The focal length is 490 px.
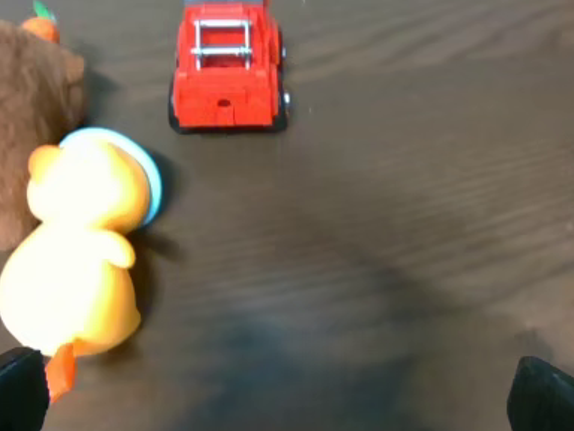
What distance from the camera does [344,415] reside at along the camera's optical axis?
0.194 m

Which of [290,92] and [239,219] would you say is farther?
[290,92]

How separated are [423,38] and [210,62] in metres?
0.170

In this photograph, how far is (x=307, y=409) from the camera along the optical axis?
0.637 feet

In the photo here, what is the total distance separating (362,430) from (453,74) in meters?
0.228

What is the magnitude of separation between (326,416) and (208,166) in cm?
14.2

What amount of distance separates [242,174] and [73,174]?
0.092 metres

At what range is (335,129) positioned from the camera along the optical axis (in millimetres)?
285

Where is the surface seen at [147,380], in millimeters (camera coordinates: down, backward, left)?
(69, -199, 58)

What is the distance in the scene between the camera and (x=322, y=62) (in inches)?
12.61

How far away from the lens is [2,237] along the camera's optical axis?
21.9 cm

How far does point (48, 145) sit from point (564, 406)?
0.205 m

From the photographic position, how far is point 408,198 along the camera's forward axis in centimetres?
25.6

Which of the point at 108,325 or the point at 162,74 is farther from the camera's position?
the point at 162,74

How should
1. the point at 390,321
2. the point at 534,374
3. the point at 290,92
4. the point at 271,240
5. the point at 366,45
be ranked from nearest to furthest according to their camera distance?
the point at 534,374
the point at 390,321
the point at 271,240
the point at 290,92
the point at 366,45

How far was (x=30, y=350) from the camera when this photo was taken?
0.293 ft

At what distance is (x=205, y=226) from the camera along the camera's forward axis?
0.799 ft

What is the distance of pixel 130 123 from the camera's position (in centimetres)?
28.4

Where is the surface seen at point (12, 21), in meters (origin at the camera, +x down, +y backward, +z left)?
(-0.140, -0.342, 0.199)

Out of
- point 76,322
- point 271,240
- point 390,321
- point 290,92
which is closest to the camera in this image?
point 76,322

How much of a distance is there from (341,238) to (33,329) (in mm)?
141

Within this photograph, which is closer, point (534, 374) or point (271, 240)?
point (534, 374)

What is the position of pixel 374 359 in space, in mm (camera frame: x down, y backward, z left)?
(61, -207, -37)
